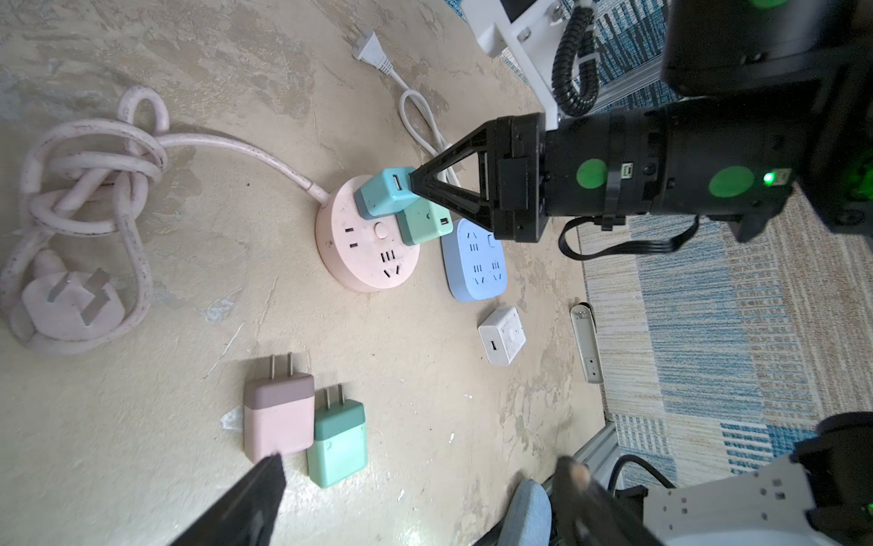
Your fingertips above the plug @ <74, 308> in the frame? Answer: no
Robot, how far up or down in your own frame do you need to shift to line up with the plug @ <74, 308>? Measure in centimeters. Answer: up: 0.5
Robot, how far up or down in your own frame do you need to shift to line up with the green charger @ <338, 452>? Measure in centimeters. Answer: down: 13.0
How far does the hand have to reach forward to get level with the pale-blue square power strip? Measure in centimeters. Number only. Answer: 27.7
